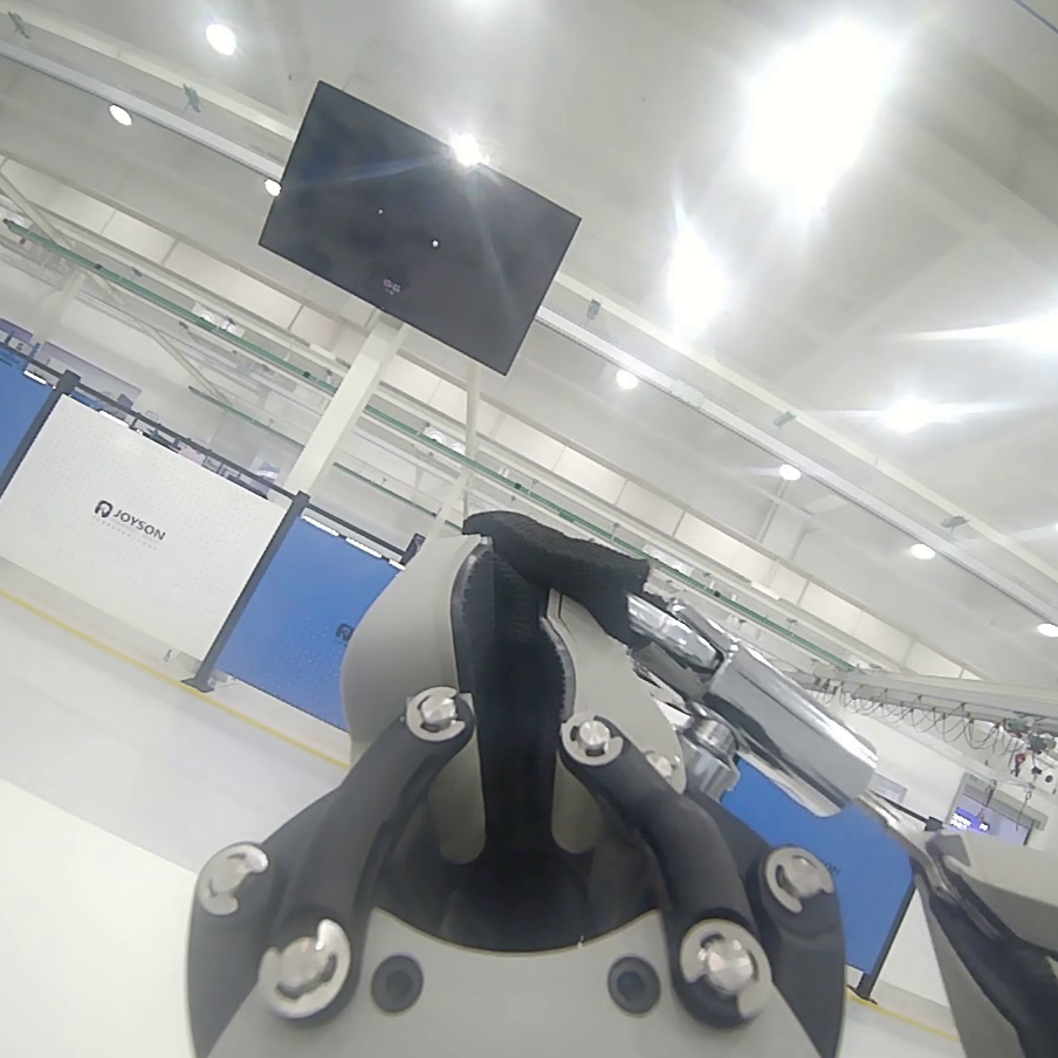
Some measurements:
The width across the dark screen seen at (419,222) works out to 1.0 m.
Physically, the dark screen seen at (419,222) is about 1.8 m in length.
